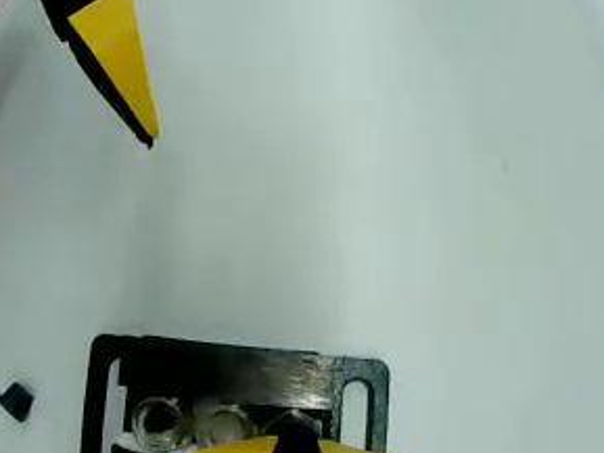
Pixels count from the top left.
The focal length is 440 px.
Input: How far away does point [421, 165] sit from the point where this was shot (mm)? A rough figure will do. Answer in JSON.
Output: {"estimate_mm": 233}
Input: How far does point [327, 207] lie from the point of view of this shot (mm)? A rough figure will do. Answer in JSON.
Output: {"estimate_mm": 221}
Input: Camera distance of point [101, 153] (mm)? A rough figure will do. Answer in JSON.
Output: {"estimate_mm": 227}
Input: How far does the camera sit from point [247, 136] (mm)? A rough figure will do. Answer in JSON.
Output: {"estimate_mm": 234}
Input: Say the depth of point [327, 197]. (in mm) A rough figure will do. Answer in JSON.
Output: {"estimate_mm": 223}
